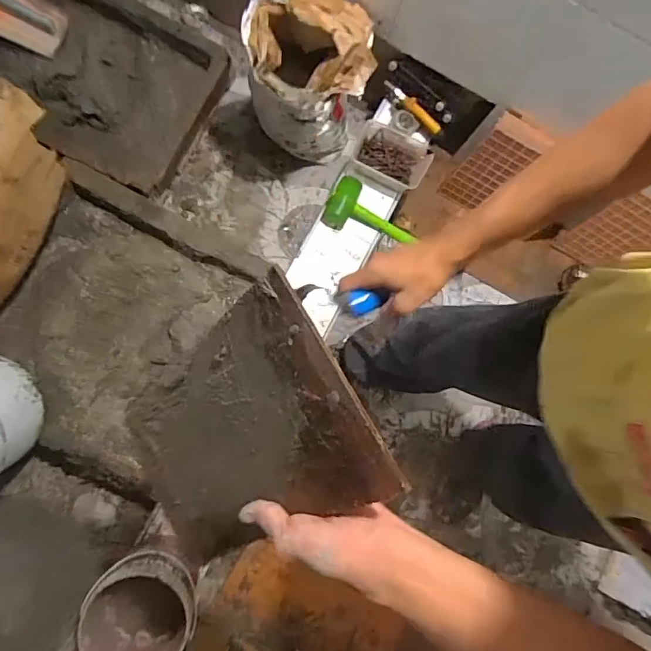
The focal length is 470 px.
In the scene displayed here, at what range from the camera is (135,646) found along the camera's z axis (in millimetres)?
883

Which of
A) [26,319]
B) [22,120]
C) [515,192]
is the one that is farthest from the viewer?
[26,319]

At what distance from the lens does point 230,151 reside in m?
1.24

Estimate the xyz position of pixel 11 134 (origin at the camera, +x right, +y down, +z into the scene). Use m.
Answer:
(-0.589, -0.358, 0.862)

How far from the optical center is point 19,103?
86.9 centimetres

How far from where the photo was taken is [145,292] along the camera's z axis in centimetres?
113.2

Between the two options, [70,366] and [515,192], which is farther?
[70,366]

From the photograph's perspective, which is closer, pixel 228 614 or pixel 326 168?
pixel 228 614

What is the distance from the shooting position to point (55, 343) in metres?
1.08

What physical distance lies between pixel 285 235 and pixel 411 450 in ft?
2.18

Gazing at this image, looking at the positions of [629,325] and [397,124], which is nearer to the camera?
[629,325]

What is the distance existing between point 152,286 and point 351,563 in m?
0.92

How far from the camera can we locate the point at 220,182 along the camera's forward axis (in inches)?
48.95

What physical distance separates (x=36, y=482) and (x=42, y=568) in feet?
0.75

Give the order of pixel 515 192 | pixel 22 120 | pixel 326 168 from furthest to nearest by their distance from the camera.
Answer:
pixel 326 168
pixel 22 120
pixel 515 192

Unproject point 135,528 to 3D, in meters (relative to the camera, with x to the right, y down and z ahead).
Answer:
(-0.442, 0.471, 1.102)

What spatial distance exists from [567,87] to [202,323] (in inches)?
38.41

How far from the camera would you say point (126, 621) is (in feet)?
3.01

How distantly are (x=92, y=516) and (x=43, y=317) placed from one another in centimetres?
47.7

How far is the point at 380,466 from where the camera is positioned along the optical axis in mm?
355

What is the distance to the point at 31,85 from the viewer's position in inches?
44.75

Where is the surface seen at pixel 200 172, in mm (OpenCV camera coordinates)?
(-334, -408, 1235)

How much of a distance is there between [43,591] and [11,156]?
2.674ft
